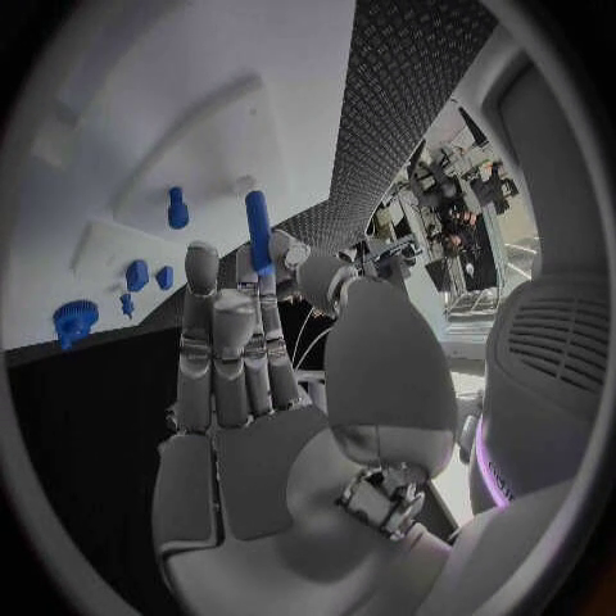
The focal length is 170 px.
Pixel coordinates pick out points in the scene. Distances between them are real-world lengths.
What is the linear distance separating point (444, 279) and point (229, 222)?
10.950ft

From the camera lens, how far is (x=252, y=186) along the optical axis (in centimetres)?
12.5

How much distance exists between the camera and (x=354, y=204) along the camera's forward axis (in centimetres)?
27.0

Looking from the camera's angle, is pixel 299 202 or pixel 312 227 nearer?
pixel 299 202

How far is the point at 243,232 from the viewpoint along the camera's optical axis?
0.192 meters

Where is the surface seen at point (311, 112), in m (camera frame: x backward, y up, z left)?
(-0.085, 0.101, -0.004)

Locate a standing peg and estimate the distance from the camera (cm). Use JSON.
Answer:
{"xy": [179, 207], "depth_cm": 7.9}

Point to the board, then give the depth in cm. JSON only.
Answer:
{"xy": [217, 149], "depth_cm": 7.7}

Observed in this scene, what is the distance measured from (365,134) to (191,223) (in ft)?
0.549

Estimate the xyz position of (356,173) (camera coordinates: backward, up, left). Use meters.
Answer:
(-0.184, 0.131, -0.063)

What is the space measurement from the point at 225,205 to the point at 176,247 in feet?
0.201

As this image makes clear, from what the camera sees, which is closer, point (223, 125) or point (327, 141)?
point (223, 125)

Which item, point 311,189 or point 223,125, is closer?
point 223,125

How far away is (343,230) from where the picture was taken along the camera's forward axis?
0.384 meters

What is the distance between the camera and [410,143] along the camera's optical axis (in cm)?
14.8

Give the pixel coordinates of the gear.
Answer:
[75,322]

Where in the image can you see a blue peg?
(257, 231)

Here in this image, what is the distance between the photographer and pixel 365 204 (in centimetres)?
28.9

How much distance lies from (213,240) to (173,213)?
0.095m

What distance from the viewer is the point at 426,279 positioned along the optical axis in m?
2.645

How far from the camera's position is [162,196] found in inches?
3.13
